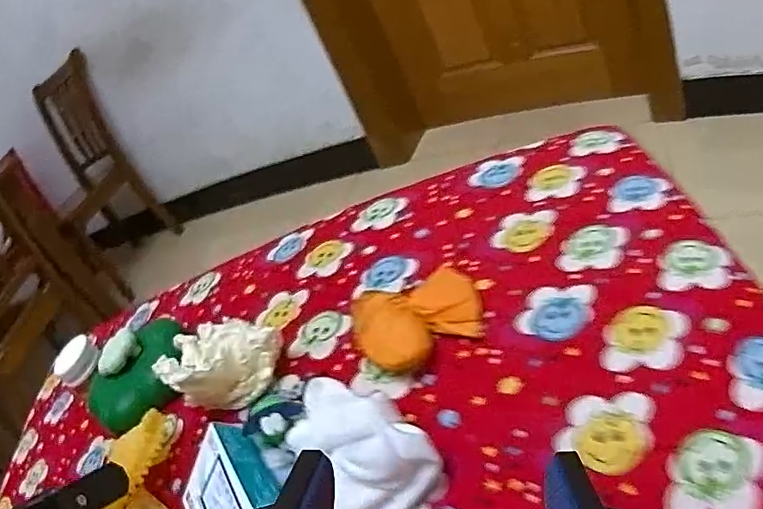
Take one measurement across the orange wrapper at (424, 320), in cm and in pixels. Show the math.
Real size ≈ 6.6 cm
Endpoints: (355, 344), (481, 301)
Size in the image = √((481 - 355)² + (344 - 301)²) = 133 px
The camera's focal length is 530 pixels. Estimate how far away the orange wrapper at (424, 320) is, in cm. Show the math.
Depth = focal length · real size / size in the image = 530 · 6.6 / 133 = 26.3 cm
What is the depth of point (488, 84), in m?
1.618
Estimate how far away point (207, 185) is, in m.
1.911
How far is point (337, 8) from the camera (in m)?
1.349
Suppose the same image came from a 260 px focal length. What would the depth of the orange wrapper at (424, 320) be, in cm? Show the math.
Depth = focal length · real size / size in the image = 260 · 6.6 / 133 = 12.9 cm
